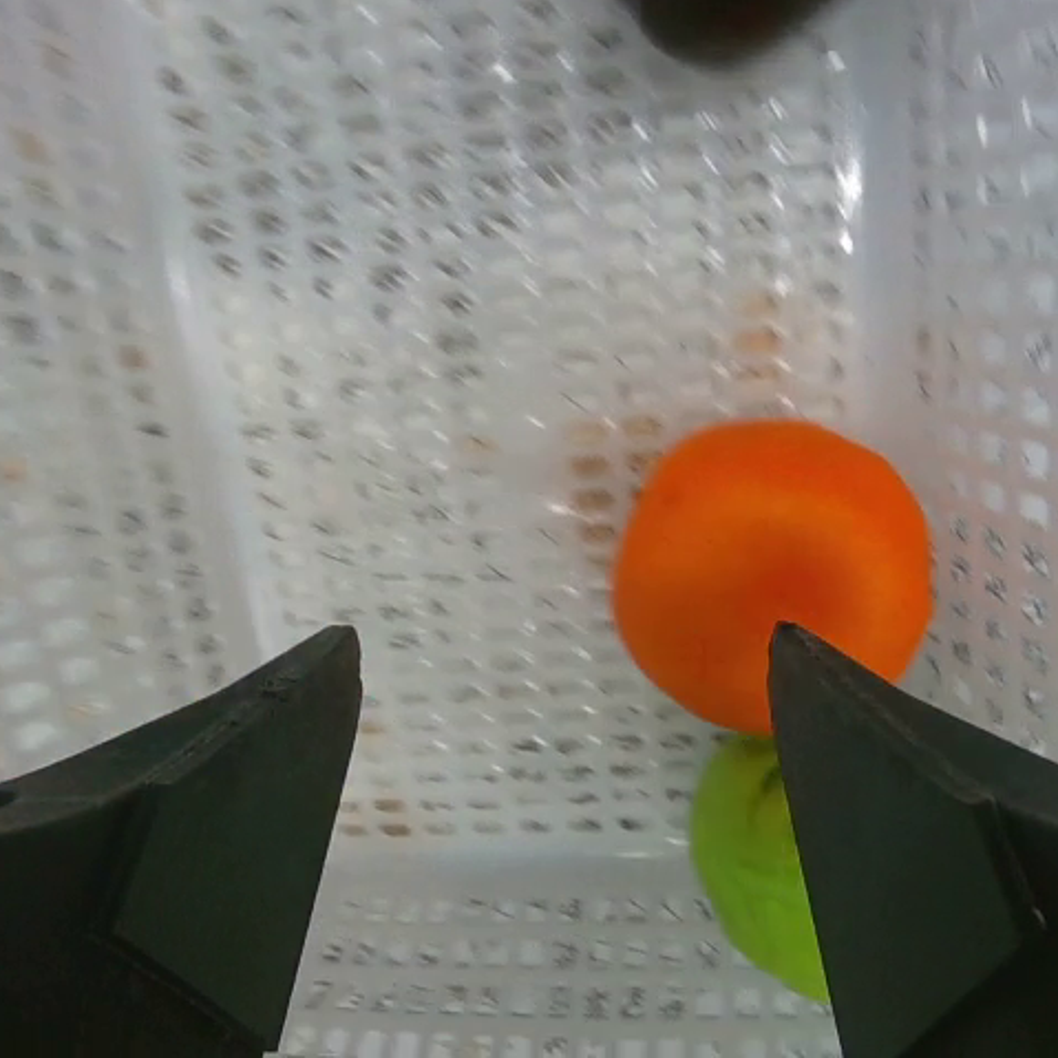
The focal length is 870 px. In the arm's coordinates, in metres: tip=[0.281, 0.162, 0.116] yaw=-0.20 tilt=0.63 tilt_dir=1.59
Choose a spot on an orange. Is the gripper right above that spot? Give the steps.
Orange: at (769, 573)
Where the gripper would land: (622, 515)
Gap right in the image: about 0.037 m
Gap up in the image: about 0.003 m
Image right, in the arm's axes = (cos(yaw), sin(yaw)) = (cos(-0.20), sin(-0.20)) = (0.980, -0.199)
Image up, in the arm's axes = (-sin(yaw), cos(yaw)) = (0.199, 0.980)
Move = gap right * image right + gap up * image up = 0.037 * (0.980, -0.199) + 0.003 * (0.199, 0.980) = (0.037, -0.004) m
Target = tip + move = (0.281, 0.162) + (0.037, -0.004) = (0.318, 0.158) m
Length of the move = sqrt(0.037^2 + (-0.004)^2) = 0.037 m
Lined up (within 0.02 m)? 0.037 >= 0.02, so no
